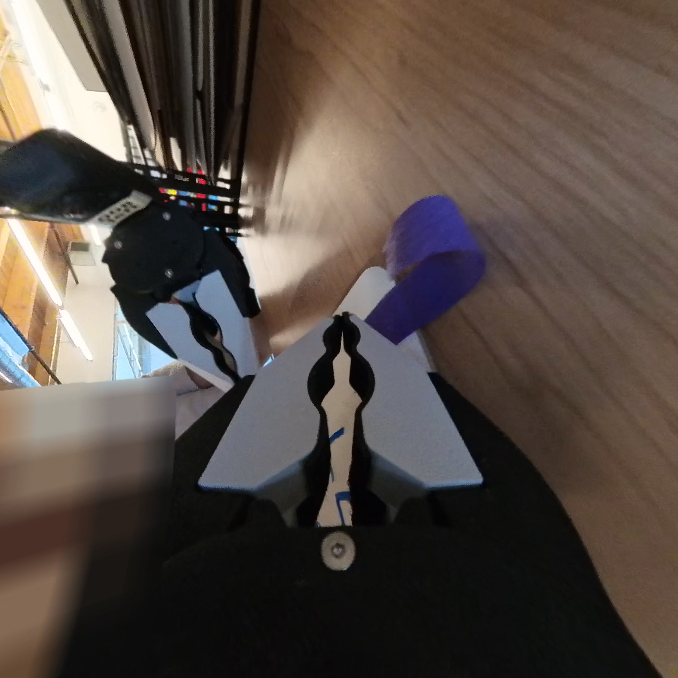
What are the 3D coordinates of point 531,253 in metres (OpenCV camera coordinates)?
(0.058, -0.026, 0.089)

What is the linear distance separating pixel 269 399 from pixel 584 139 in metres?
0.11

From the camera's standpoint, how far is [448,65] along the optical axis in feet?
0.36

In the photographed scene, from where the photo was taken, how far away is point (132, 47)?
32.7cm

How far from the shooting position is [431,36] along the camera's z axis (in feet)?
0.38

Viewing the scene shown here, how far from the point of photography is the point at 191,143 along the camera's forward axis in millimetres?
452

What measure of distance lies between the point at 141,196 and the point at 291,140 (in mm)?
125

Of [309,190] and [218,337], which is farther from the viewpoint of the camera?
[218,337]

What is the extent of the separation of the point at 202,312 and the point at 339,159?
0.15m

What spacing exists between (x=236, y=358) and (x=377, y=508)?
0.14m

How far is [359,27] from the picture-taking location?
0.513 ft

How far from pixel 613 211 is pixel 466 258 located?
0.128 feet

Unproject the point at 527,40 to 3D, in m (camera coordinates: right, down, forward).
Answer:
(0.054, -0.086, 0.086)

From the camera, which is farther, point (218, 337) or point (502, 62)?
point (218, 337)

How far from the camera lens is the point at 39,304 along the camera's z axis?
4.51 metres

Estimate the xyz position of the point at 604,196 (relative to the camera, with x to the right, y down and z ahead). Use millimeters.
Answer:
(66, -35, 73)

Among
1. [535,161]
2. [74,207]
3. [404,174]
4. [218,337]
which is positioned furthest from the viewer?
[218,337]

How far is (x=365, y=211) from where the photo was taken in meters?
0.16

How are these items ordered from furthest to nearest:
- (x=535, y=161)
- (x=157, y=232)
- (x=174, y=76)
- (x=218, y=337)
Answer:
(x=174, y=76)
(x=218, y=337)
(x=157, y=232)
(x=535, y=161)

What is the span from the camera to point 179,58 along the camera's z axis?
382mm

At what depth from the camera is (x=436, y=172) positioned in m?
0.12

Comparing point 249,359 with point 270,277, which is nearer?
point 249,359

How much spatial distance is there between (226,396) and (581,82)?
12.6 centimetres
